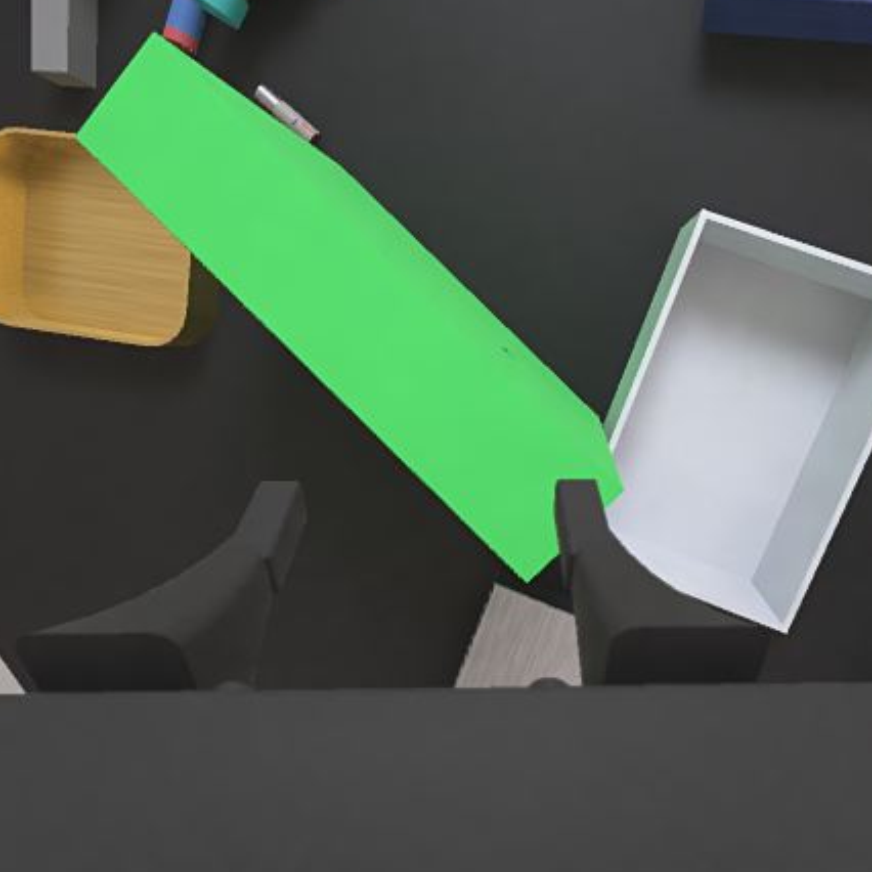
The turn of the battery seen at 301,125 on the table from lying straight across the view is 41 degrees.
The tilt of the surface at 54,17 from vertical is 90 degrees.
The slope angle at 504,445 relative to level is 0 degrees.
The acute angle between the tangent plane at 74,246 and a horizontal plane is 0 degrees.
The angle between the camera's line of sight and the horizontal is 74 degrees.
